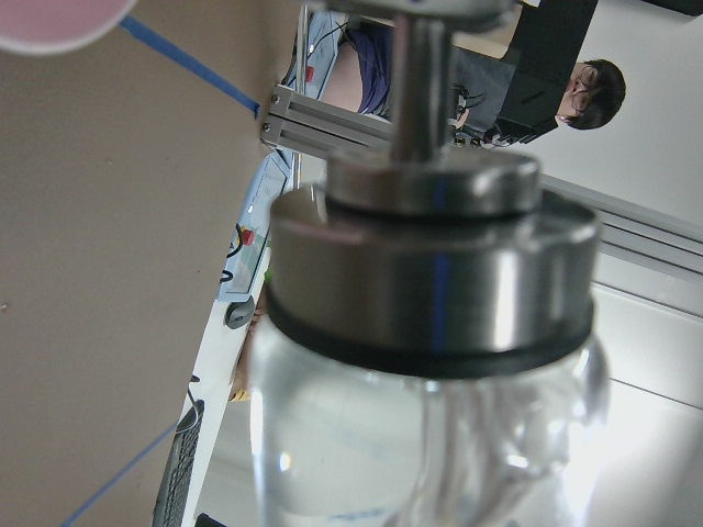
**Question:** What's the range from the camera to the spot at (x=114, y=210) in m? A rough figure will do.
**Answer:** 0.35 m

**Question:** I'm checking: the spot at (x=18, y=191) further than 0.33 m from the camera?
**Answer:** no

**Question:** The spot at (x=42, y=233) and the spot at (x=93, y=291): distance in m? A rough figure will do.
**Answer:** 0.08 m

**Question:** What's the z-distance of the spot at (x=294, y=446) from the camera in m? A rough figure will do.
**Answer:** 0.27 m

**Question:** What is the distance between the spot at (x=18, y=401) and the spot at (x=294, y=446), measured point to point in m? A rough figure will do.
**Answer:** 0.18 m

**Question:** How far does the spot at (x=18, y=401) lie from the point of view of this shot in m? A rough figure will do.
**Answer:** 0.31 m

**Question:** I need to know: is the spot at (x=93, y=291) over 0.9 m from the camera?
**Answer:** no

